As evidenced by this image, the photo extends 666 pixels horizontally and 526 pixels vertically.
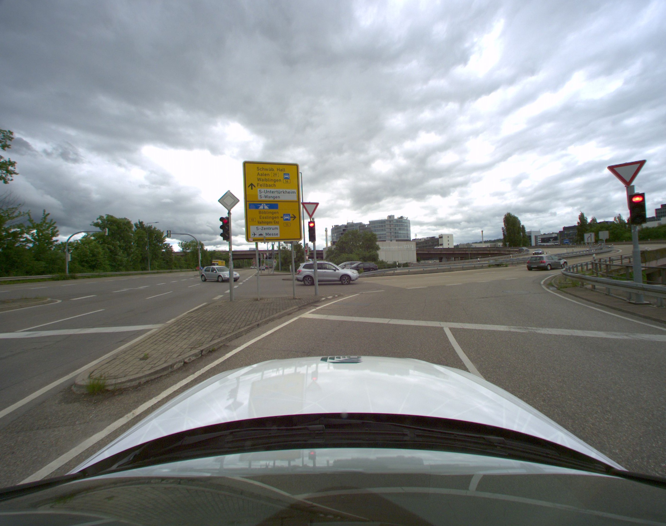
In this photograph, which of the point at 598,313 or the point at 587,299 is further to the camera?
the point at 587,299

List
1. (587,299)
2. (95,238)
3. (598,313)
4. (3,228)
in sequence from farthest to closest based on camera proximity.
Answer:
1. (95,238)
2. (3,228)
3. (587,299)
4. (598,313)

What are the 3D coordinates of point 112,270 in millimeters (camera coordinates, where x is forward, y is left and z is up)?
(42200, 38171, -1428)

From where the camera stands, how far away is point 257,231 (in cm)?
1006

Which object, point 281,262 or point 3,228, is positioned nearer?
point 3,228

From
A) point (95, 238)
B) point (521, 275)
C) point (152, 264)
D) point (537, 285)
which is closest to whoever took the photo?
point (537, 285)

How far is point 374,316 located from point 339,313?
1.06 metres

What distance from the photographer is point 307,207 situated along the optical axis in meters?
11.4

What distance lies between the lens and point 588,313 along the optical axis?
22.3 ft

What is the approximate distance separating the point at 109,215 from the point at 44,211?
11534 mm

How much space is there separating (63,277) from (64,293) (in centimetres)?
2240

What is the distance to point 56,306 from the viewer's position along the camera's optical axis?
9855 millimetres

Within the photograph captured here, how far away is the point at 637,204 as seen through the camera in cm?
731

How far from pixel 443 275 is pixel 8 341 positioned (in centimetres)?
2454

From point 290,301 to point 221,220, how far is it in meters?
4.14

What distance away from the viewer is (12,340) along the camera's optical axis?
5.23 m

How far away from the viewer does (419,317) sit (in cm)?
668

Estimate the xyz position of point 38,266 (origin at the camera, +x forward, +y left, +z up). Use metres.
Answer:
(27.78, 33.35, -0.60)

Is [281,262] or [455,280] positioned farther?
[281,262]

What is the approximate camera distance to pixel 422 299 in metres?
9.66

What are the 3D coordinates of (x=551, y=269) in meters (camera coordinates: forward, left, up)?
(24.17, -20.74, -0.71)

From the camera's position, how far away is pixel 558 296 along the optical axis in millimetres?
9792

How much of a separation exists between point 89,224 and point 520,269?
199 ft
